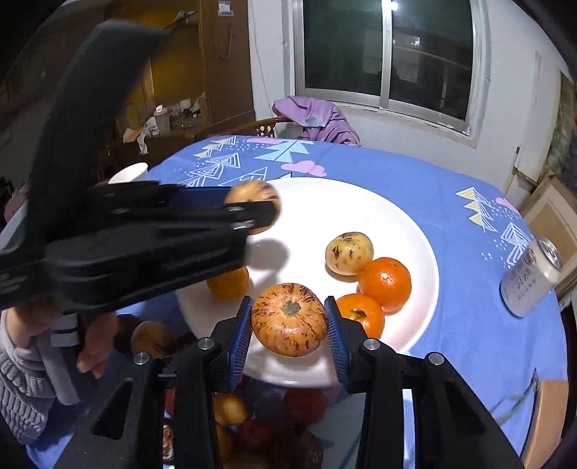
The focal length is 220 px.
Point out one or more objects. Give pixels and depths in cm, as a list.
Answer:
- container (274, 426): 11.1 cm
- red-streaked fruit (289, 319): 10.3 cm

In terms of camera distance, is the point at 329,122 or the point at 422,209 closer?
the point at 422,209

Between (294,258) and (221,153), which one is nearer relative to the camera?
(294,258)

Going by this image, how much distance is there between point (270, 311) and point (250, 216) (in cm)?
5.2

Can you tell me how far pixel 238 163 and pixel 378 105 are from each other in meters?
1.103

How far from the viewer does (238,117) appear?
1.130 meters

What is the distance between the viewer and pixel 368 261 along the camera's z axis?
186 mm

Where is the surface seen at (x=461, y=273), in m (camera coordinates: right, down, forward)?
(0.209, 0.033, 0.211)

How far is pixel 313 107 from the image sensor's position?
88.8 cm

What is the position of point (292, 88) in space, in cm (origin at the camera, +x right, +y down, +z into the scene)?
(1.6, -99.3, 114.3)

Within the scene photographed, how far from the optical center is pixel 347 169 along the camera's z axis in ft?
1.263

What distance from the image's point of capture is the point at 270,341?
10.2cm

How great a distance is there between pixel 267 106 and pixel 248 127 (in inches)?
15.50

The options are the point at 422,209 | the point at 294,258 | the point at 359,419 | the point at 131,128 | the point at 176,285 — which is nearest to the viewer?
the point at 176,285

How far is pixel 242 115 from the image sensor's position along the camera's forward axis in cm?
116.4

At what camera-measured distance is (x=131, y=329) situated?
0.157 m

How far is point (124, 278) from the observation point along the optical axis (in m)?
0.054

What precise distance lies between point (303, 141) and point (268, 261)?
36.4 cm
